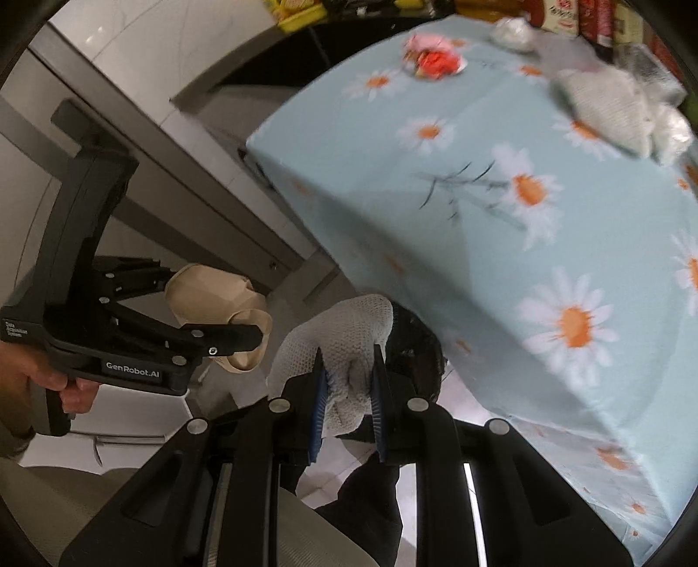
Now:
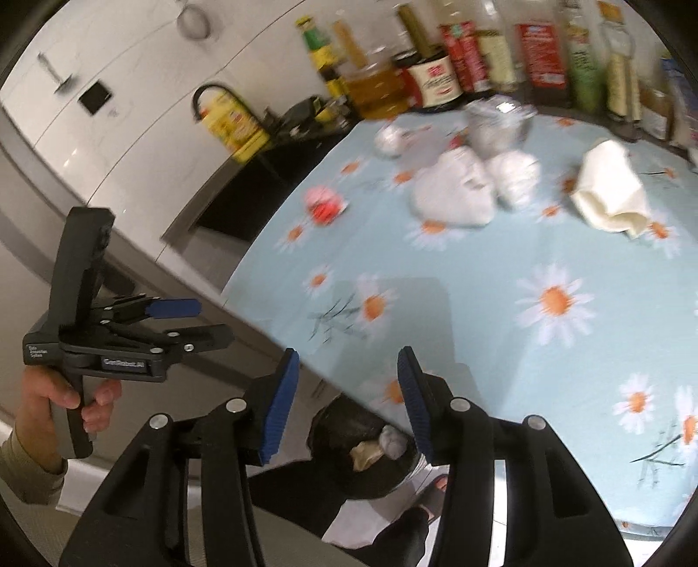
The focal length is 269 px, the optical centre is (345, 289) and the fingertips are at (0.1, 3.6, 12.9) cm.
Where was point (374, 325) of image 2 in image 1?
[534, 214]
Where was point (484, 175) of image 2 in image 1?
[649, 111]
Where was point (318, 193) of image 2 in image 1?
[431, 39]
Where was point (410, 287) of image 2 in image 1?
[574, 183]
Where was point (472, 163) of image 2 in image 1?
[638, 94]
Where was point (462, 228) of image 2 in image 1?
[617, 148]
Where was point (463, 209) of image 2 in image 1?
[633, 130]
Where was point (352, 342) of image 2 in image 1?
[502, 230]
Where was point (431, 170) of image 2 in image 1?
[593, 75]
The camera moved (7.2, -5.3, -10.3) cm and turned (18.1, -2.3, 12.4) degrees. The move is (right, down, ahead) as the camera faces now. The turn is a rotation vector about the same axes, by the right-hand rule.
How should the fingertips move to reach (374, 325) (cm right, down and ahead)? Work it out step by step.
In image 1: (534, 214)
Lens distortion: too large to triangulate
Estimated depth ≈ 21.8 cm
Right of the camera = (x − centre x) × depth ÷ focal length = (374 − 345) × 21.8 ÷ 269 = 2.4 cm
Down from the camera = (y − centre y) × depth ÷ focal length = (325 − 289) × 21.8 ÷ 269 = 2.9 cm
From the fingertips = (right, down, depth) − fingertips = (2.4, 2.9, 21.8) − (0.1, 3.6, 12.9) = (2.3, -0.7, 8.9) cm
Between the fingers? no
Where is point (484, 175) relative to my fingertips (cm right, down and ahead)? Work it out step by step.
In image 1: (649, 111)
Lens distortion: too large to triangulate
Estimated depth ≈ 19.0 cm
Right of the camera ≈ 11.7 cm
Down from the camera ≈ -9.7 cm
From the fingertips = (right, down, depth) − fingertips = (11.7, -9.7, 19.0) − (0.1, 3.6, 12.9) = (11.6, -13.3, 6.1) cm
Between the fingers? no
